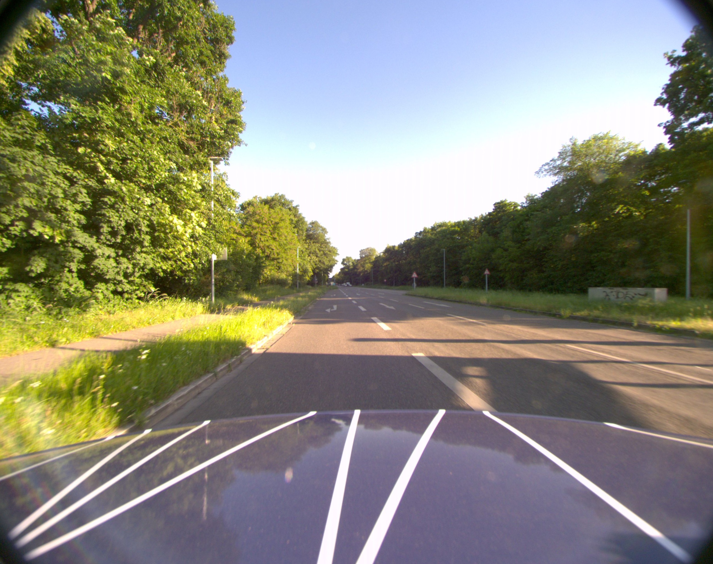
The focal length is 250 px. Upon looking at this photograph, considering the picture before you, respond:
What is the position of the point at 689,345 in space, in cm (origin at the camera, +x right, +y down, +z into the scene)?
(773, 142, 584)

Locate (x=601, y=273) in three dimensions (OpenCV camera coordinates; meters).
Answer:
(22.84, -1.11, 23.47)

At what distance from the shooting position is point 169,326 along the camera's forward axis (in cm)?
936

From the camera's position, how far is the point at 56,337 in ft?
21.1

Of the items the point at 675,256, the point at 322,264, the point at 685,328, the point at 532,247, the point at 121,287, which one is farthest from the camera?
the point at 322,264

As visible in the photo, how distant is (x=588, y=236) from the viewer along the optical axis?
24.7 m

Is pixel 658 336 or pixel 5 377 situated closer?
pixel 5 377

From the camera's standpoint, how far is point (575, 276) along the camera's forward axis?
88.3 ft

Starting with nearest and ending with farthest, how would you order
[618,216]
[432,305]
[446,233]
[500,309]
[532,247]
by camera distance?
[500,309] < [432,305] < [618,216] < [532,247] < [446,233]

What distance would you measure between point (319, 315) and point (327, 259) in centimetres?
5556

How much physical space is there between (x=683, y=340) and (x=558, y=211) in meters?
26.3

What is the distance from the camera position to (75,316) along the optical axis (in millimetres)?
6949

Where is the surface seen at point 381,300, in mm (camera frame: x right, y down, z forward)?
(2178, 1427, 23469)

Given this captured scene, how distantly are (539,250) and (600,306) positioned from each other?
25874 millimetres

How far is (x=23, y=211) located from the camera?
7.19 m

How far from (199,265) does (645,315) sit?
62.8 ft

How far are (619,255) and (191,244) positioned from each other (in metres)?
32.5

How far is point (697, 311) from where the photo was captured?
311 inches

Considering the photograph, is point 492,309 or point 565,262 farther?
point 565,262

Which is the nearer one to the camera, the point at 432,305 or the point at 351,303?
the point at 432,305

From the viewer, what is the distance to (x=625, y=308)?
9283mm

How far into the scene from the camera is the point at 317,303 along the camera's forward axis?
873 inches

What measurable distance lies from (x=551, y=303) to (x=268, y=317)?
13.6m
